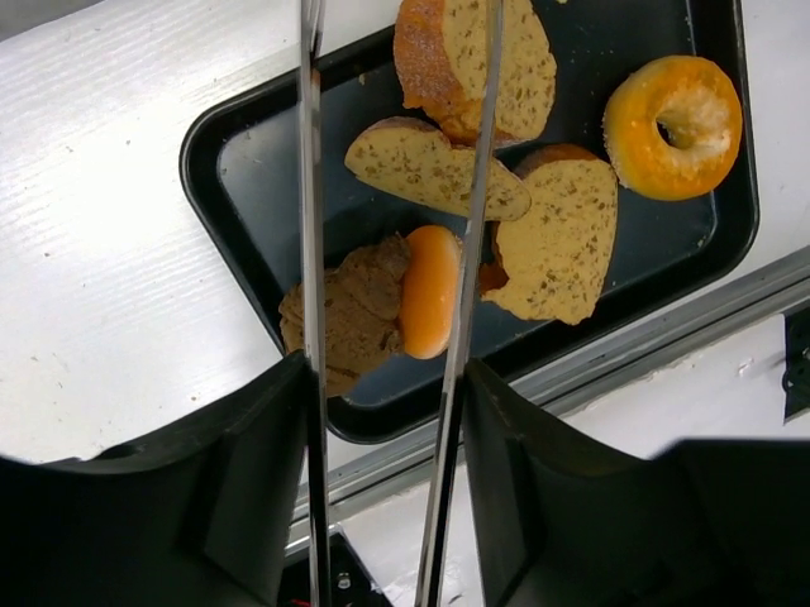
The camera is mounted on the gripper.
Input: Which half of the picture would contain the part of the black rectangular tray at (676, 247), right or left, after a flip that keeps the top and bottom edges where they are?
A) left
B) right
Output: A
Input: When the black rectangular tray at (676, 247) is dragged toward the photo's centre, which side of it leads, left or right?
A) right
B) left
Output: B
